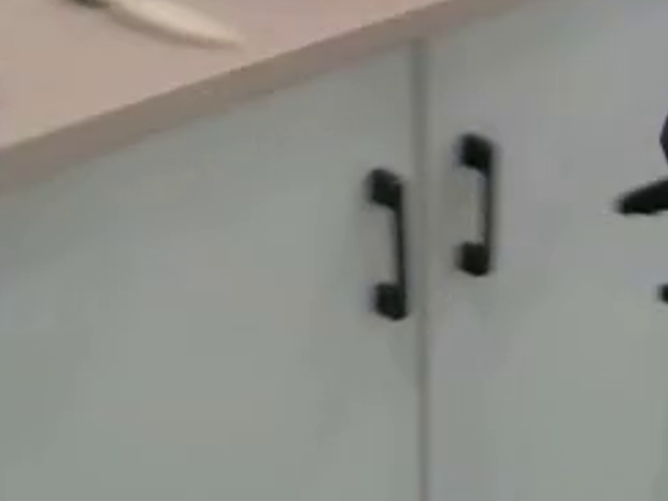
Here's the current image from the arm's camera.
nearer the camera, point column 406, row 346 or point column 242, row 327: point column 242, row 327
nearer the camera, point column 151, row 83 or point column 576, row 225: point column 151, row 83
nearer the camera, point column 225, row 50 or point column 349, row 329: point column 225, row 50
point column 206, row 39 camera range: 19 inches
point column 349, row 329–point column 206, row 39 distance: 8 inches
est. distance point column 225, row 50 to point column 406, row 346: 10 inches
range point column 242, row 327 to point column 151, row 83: 6 inches
